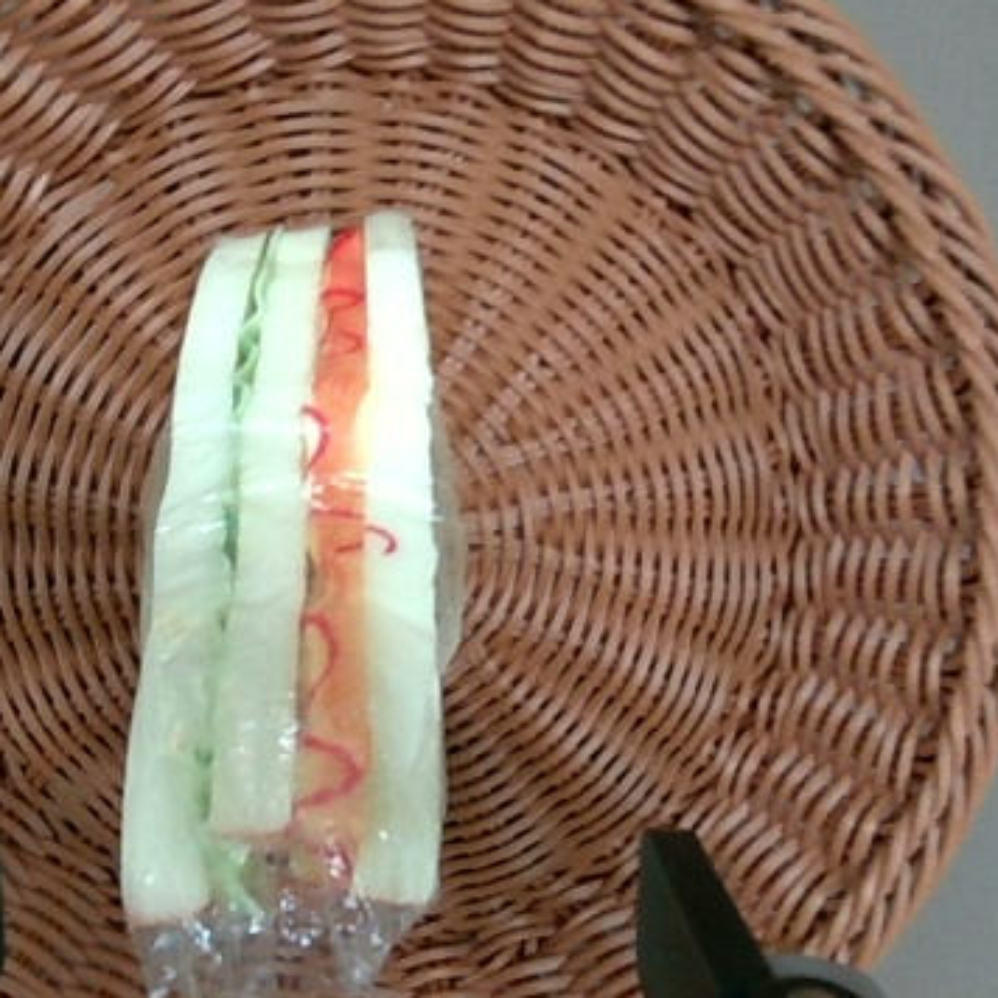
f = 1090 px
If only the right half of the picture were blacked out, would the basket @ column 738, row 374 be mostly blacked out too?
yes
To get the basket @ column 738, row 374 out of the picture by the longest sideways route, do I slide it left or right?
left
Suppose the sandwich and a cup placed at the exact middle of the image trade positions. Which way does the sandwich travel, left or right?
right
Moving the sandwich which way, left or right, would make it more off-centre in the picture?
left
